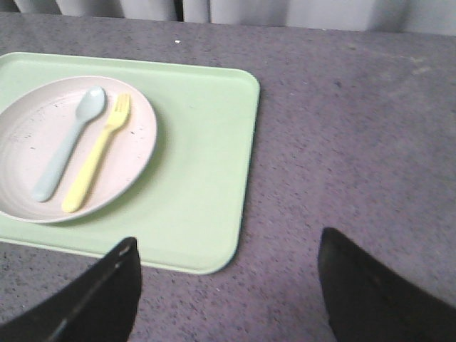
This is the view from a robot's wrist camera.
### If this photo were flipped top to bottom, which half would the part of the speckled cream-white round plate at (x=37, y=121) appear in, left or right?
left

### Hand placement for shoving the fork at (x=80, y=188) away from the gripper: right or left side of it, from the camera's view?
right

